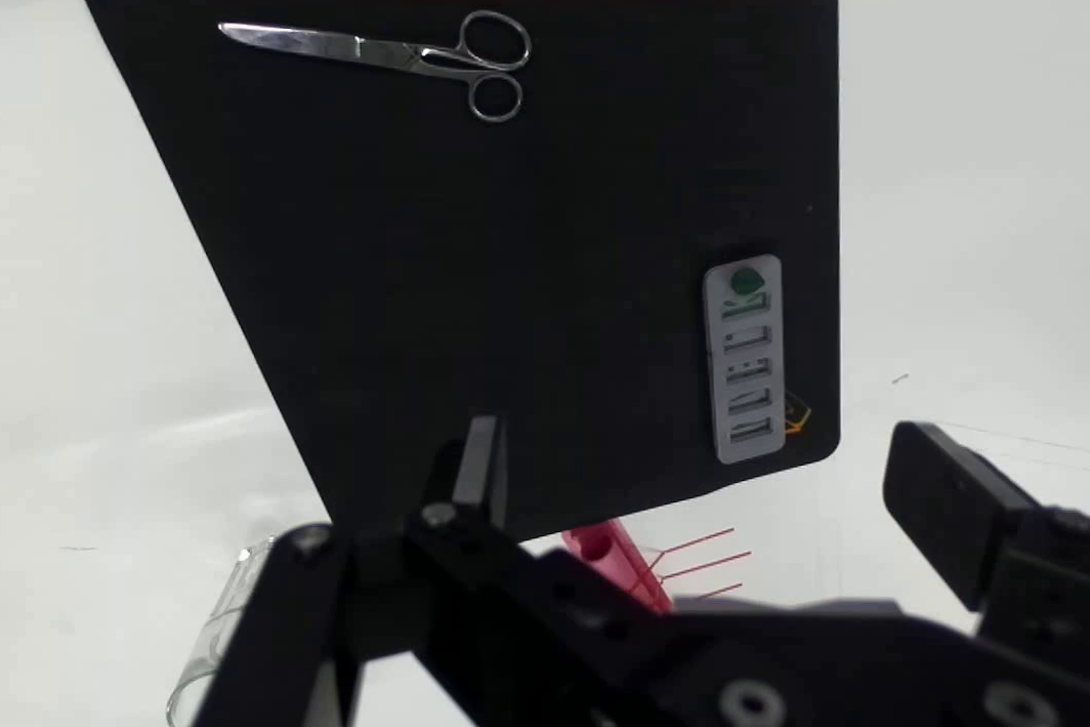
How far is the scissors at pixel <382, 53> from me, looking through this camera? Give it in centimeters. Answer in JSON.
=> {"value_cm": 36.2}
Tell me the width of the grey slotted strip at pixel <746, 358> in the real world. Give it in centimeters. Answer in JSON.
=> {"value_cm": 5.3}
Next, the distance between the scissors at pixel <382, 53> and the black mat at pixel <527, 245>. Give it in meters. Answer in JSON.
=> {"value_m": 0.129}
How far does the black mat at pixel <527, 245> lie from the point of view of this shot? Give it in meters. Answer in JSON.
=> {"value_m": 0.419}
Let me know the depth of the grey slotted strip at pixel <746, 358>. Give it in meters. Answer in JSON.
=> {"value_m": 0.468}
